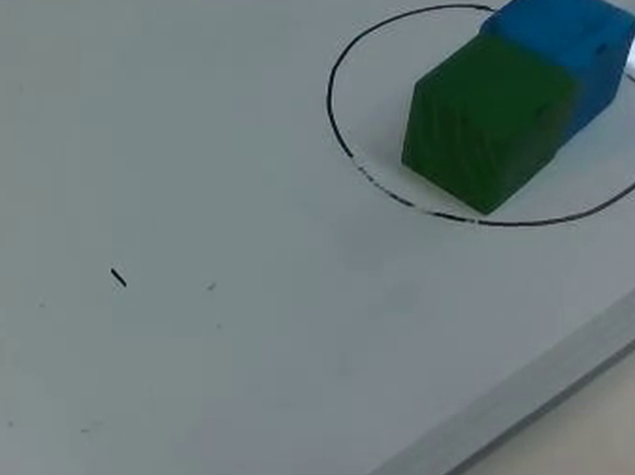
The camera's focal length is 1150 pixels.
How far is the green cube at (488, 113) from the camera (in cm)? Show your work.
Actual size ≈ 6.7 cm
Edges: (443, 187), (528, 51)
Size in the image = √((528 − 443)² + (187 − 51)²) = 160 px
Depth = focal length × actual size / size in the image = 1150 × 6.7 / 160 = 48.2 cm
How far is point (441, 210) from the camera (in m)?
0.516
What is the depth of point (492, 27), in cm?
51.5
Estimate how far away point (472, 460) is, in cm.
43.5
